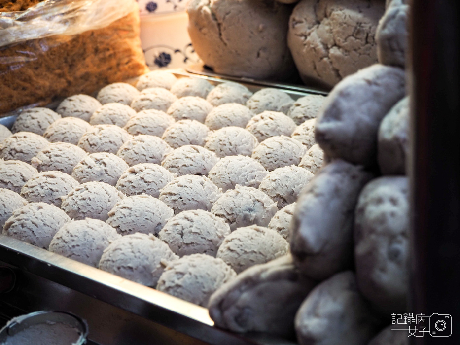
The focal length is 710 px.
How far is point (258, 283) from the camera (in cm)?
40.7
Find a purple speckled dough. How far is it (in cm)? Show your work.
Pixel: (137, 258)
Edge pixels: (101, 258), (178, 258)
Apparent span = 178 - 101 = 77 px
True span ≈ 5.4 cm
Depth = focal length × true span / apparent span = 710 × 5.4 / 77 = 49.8 cm
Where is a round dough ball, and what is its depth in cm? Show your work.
Pixel: (194, 277)
Edge pixels: (157, 284), (234, 271)
Apparent span = √((234 - 157)² + (284 - 271)²) = 78 px
True span ≈ 5.2 cm
Depth = focal length × true span / apparent span = 710 × 5.2 / 78 = 47.3 cm
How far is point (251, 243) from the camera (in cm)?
49.8
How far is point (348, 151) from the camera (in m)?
0.386
